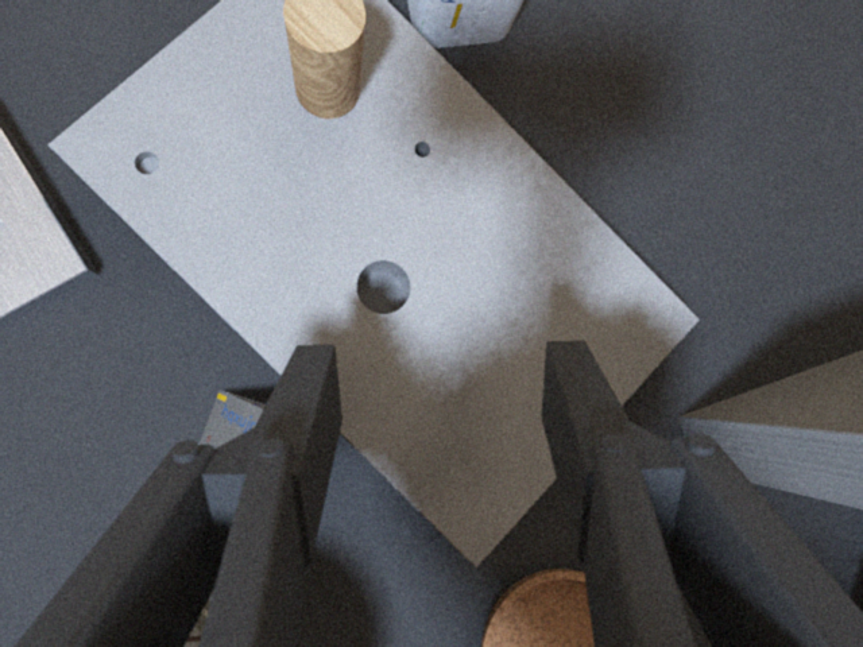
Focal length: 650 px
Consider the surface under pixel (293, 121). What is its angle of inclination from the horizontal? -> 0°.
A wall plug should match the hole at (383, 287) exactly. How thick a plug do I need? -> 0.02 m.
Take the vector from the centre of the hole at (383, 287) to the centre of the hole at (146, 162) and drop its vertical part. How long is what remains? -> 0.08 m.
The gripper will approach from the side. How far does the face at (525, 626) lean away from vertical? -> 90°.
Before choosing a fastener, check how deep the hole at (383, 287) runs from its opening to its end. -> 0.02 m.
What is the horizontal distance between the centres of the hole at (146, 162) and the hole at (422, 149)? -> 0.09 m.
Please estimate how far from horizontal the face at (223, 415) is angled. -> 53°.
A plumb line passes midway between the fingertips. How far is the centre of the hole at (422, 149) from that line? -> 0.08 m.
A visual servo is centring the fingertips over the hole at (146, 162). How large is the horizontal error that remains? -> 0.11 m.
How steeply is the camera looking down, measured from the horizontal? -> 80°.
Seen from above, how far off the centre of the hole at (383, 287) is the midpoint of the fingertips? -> 0.03 m.
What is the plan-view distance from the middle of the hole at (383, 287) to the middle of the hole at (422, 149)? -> 0.05 m.
